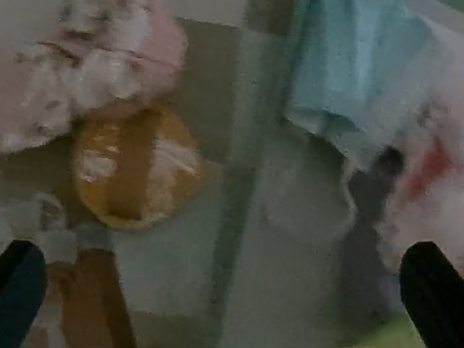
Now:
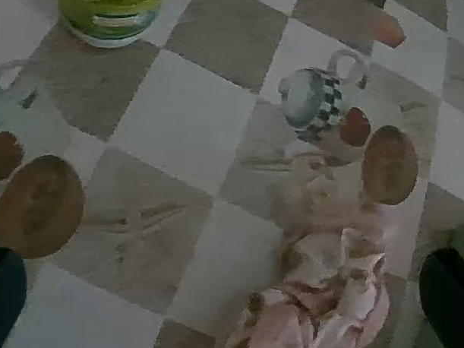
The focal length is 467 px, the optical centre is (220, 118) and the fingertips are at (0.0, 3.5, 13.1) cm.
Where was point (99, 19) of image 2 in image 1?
out of view
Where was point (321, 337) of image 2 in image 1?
[83, 77]
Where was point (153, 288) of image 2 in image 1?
out of view
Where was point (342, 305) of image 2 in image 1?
[107, 38]
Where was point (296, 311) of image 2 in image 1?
[55, 59]
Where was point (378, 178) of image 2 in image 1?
out of view
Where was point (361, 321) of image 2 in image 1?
[138, 53]
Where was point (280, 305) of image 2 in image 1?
[40, 58]
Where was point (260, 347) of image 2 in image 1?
[13, 101]
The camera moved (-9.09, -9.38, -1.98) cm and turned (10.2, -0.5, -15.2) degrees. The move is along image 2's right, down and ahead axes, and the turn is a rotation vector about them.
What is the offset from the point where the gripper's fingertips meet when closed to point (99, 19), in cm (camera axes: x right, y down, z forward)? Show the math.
Match in image 1: out of view, so can't triangulate
Depth ≈ 22.4 cm
Right of the camera ≈ -6.0 cm
Down from the camera ≈ -5.0 cm
From the fingertips = (right, down, depth) − fingertips = (-6.0, -5.0, 22.4) − (0.0, 3.5, 13.1) = (-6.0, -8.5, 9.3) cm
Would the fingertips close on that exact spot? no
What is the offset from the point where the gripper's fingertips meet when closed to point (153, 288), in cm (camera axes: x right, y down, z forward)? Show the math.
Match in image 1: out of view, so can't triangulate
Depth ≈ 21.1 cm
Right of the camera ≈ -3.2 cm
Down from the camera ≈ 8.1 cm
From the fingertips = (right, down, depth) − fingertips = (-3.2, 8.1, 21.1) − (0.0, 3.5, 13.1) = (-3.2, 4.6, 8.0) cm
Would the fingertips close on that exact spot? no
